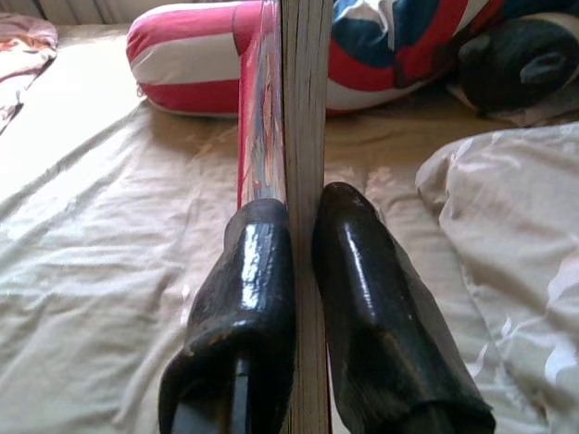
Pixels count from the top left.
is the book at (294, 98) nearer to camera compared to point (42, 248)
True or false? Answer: True.
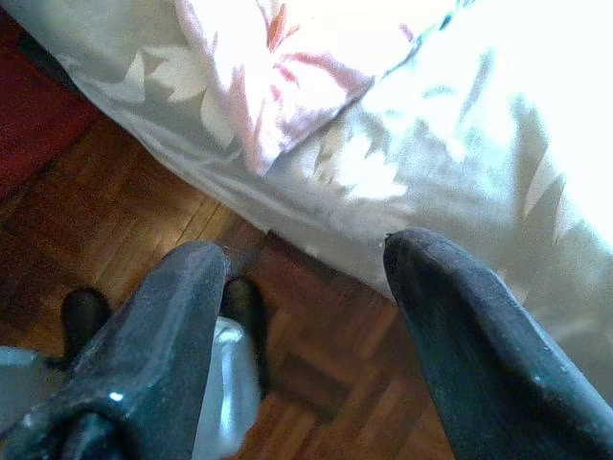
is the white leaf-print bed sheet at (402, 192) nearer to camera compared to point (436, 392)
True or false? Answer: False.
